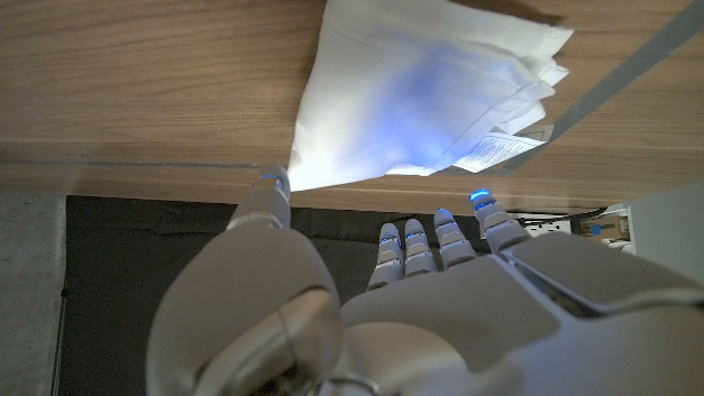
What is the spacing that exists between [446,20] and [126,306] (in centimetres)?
109.6

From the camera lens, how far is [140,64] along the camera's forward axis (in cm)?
18.2

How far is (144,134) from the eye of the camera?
0.959 ft

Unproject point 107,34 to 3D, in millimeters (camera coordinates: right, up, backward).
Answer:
(-152, 93, -159)

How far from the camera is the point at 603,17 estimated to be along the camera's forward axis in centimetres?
12.3

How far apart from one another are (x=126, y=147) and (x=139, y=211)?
615 millimetres

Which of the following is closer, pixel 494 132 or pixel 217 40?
pixel 217 40

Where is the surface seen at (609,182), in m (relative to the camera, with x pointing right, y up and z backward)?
(0.319, 0.017, -0.311)

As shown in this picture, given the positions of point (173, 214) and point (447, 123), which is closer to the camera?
point (447, 123)

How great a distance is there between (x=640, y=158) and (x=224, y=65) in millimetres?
381

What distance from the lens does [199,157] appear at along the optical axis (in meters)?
0.348

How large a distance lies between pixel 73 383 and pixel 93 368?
0.096m

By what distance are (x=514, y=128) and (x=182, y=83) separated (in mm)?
249

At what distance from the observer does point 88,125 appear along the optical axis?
282mm

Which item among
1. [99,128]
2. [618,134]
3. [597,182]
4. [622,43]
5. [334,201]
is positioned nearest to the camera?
[622,43]

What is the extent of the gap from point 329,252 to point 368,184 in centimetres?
33.8

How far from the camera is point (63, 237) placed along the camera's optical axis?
85.9 centimetres

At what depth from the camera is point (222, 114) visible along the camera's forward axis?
0.237 meters

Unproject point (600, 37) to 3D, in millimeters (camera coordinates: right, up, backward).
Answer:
(128, 76, -133)

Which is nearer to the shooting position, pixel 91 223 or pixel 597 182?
pixel 597 182

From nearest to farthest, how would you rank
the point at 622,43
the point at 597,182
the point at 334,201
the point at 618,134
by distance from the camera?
the point at 622,43 → the point at 618,134 → the point at 597,182 → the point at 334,201

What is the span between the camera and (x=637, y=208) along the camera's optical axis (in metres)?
1.104

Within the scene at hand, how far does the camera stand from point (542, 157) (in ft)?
0.860
